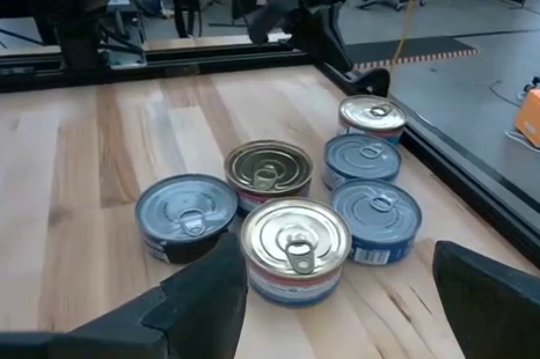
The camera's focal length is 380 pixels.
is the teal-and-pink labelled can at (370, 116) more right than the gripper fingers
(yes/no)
Yes.
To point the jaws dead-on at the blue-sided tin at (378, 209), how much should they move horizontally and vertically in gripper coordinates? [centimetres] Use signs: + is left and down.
-5.2, 8.3
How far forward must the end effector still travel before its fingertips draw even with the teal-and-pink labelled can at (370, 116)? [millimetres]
370
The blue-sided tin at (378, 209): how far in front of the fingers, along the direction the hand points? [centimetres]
22.1
